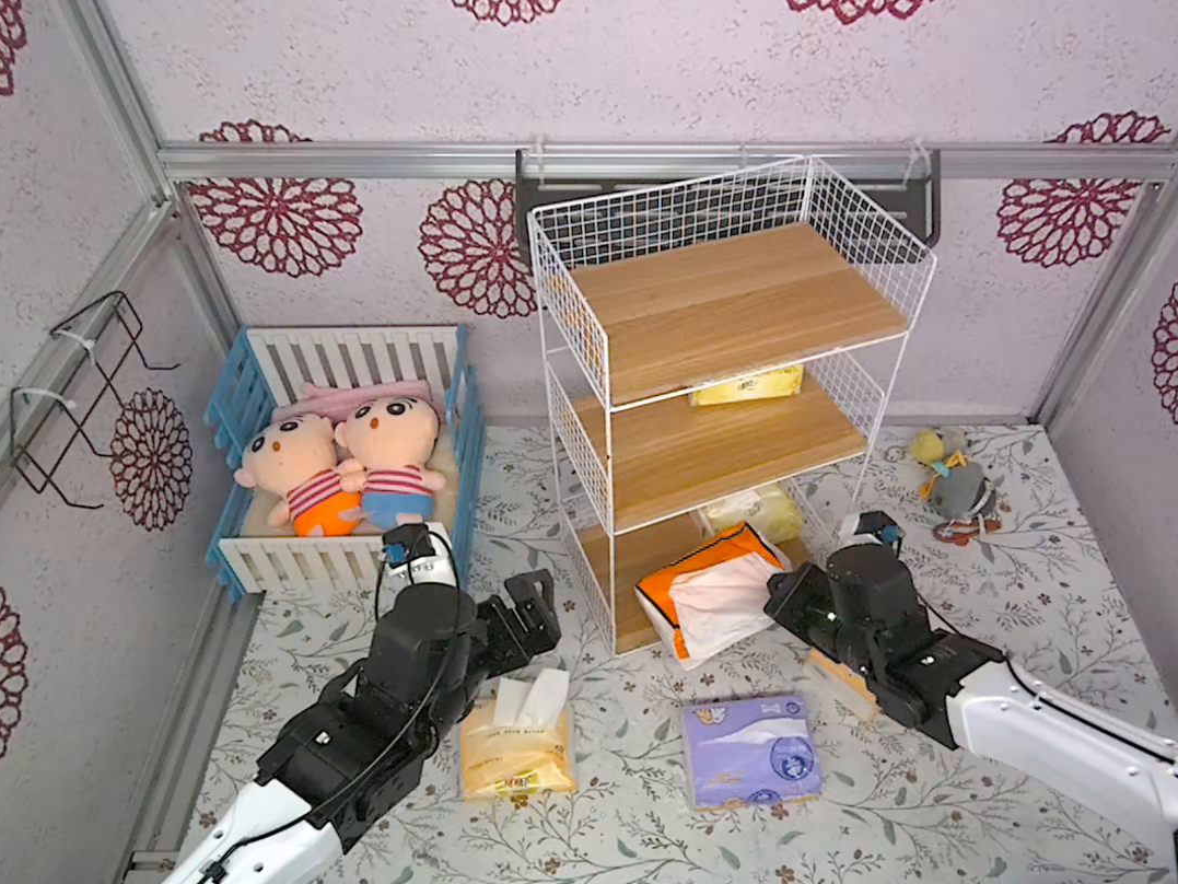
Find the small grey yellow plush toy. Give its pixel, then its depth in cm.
(957, 489), 108.6 cm
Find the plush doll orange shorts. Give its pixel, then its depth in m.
(296, 461), 1.020 m
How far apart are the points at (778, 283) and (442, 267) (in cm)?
49.9
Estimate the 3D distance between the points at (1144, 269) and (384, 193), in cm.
96.6
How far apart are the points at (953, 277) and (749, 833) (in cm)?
76.7
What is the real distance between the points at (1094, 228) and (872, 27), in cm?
42.3
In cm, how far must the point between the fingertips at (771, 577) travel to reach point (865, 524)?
12.7
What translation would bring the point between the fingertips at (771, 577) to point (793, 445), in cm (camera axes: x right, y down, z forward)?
2.0, -14.1, -1.7
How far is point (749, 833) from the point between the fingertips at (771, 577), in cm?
27.1
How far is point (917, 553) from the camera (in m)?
1.09
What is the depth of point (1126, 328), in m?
1.10
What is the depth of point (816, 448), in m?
0.87
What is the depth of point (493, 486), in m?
1.18
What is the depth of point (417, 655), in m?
0.54
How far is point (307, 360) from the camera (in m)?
1.08
